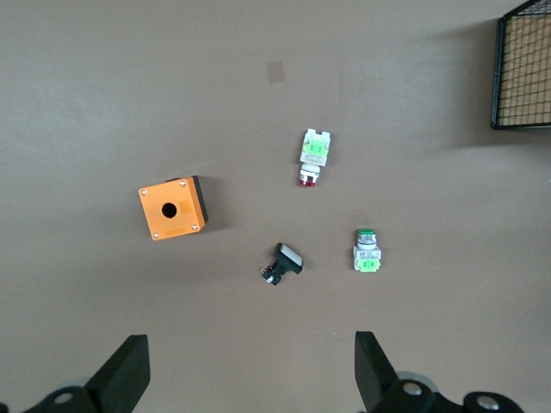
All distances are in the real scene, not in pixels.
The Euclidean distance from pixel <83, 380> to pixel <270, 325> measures 35.0cm.
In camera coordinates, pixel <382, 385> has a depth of 11.3cm.
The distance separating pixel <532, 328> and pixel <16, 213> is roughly 87.4cm.
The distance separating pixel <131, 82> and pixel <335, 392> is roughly 61.3cm.
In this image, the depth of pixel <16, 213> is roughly 55.6cm.
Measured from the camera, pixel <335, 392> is 61.2cm away.
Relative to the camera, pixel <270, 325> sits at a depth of 58.8cm.
